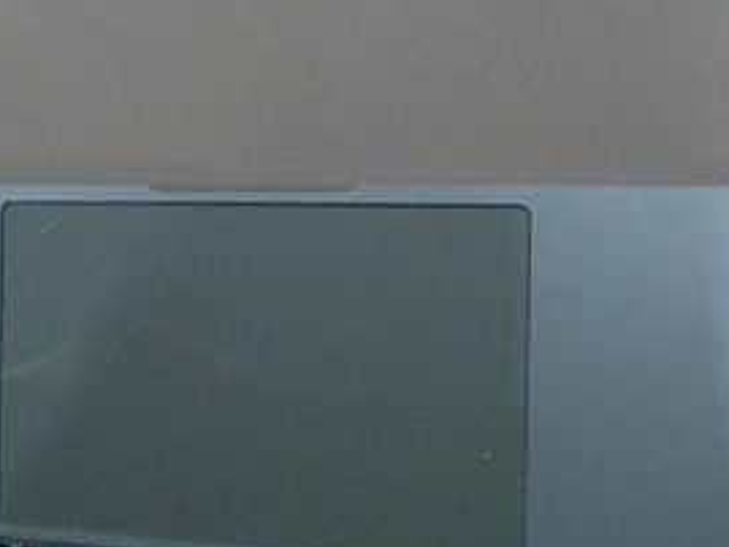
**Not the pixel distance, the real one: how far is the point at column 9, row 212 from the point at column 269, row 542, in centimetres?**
11.0 centimetres.

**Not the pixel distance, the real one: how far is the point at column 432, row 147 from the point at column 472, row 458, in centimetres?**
7.5 centimetres.

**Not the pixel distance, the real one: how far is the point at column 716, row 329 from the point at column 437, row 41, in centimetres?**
9.3 centimetres.

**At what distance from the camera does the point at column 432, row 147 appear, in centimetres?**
30.7 centimetres.

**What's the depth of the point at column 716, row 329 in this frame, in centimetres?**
28.7 centimetres.

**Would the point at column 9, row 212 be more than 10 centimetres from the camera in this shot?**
Yes.

